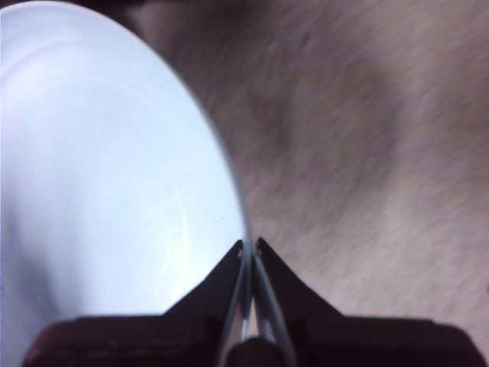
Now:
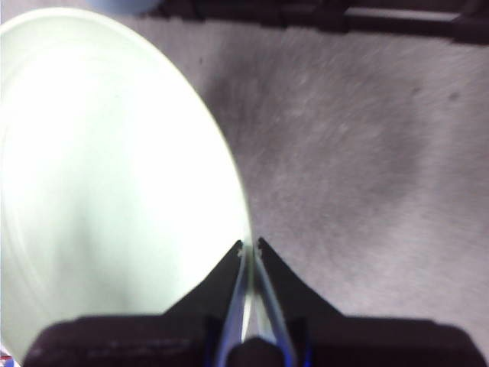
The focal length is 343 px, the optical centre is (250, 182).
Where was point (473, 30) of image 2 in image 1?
out of view
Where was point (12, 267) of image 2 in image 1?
out of view
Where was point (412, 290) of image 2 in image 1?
[303, 259]
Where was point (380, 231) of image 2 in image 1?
[265, 202]
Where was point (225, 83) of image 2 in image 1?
hidden
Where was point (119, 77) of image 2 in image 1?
out of view
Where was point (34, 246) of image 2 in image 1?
out of view
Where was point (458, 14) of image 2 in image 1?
out of view
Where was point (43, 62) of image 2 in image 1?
out of view
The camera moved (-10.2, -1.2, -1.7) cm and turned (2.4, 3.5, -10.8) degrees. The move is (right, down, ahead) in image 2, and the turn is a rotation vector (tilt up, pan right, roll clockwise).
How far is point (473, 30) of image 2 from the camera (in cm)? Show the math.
In image 1: out of view, so can't triangulate
Depth by eye ≈ 22.3 cm
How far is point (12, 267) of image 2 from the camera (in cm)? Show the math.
In image 1: out of view, so can't triangulate
Depth by eye ≈ 20.4 cm
